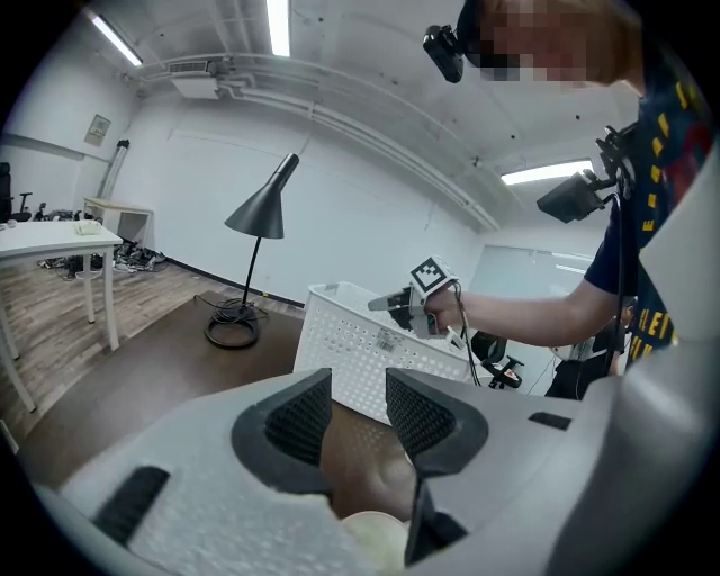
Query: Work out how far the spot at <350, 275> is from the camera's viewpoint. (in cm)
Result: 280 centimetres
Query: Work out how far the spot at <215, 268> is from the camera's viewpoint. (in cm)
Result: 225 centimetres
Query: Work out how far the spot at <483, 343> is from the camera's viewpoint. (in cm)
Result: 224 centimetres
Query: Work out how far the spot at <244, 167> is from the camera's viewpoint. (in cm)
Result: 200 centimetres
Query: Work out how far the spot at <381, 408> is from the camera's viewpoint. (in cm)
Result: 30 centimetres
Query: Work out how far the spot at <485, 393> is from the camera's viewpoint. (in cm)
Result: 6 centimetres
